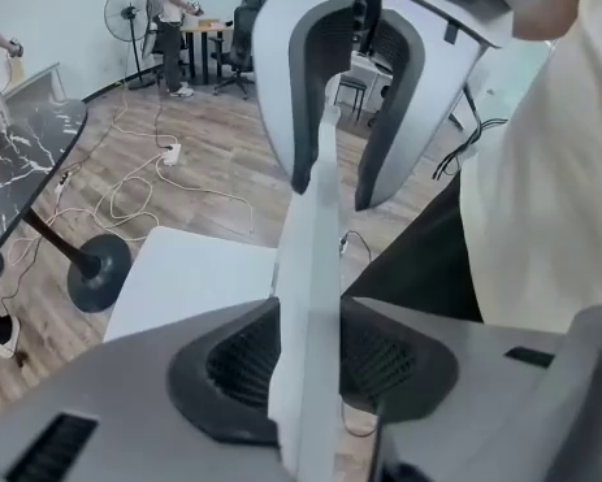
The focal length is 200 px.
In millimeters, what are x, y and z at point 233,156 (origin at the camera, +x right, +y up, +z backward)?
(-516, 619, -1341)

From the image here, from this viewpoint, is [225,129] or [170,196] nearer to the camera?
[170,196]

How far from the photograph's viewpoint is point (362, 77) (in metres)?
1.89

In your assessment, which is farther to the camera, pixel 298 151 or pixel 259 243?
pixel 259 243

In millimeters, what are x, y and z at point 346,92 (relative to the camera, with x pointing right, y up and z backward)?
(603, 1965, -2113)

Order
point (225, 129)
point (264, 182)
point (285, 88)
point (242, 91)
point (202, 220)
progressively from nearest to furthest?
1. point (285, 88)
2. point (202, 220)
3. point (264, 182)
4. point (225, 129)
5. point (242, 91)

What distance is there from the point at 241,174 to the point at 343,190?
2.426ft

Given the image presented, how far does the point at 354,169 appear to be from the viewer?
4.929 feet

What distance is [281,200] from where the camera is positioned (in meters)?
1.23

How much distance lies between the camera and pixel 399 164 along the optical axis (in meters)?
0.07

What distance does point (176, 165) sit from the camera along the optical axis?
3.924ft

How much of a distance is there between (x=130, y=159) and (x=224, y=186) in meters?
0.84

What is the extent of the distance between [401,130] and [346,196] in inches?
52.28

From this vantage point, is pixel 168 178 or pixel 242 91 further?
pixel 242 91

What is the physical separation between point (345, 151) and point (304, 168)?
1.76m

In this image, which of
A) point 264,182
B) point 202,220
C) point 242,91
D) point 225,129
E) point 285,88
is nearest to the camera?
point 285,88

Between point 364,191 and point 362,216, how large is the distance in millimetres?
1255

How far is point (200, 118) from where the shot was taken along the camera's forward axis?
59.68 inches

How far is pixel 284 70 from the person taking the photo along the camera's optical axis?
6.2 centimetres

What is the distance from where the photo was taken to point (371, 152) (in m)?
0.07

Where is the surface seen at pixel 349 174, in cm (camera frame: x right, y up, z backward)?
(38.1, 51.9, -145.7)

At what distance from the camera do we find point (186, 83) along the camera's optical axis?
172.8 centimetres

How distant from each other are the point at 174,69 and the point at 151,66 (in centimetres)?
137.9
